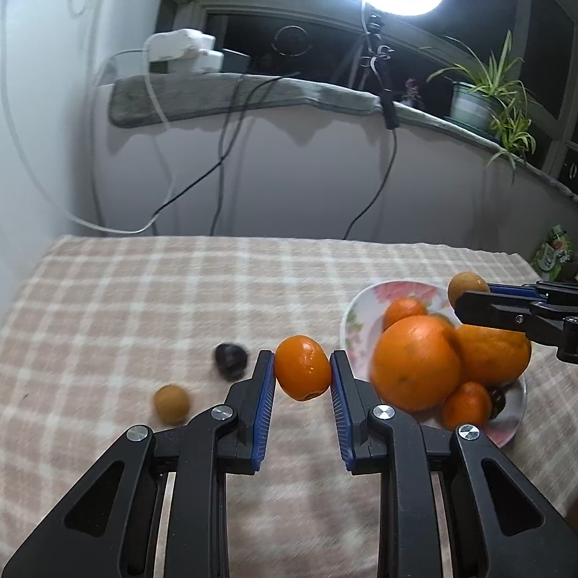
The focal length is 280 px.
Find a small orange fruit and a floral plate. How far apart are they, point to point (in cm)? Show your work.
Small orange fruit: at (302, 368), depth ≈ 10.6 cm
Floral plate: at (357, 312), depth ≈ 22.1 cm
Difference in the image plane ≈ 4.5 cm
Depth difference = 22.1 - 10.6 = 11.5 cm
Straight-line distance = √(difference in the image plane² + depth difference²) = √(4.5² + 11.5²) = 12.3 cm
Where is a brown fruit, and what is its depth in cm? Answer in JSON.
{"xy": [172, 403], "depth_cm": 14.8}
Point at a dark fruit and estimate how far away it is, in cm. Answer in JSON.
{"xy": [230, 358], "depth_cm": 18.4}
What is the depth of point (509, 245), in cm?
65.8
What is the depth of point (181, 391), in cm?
15.6
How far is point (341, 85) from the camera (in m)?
0.42
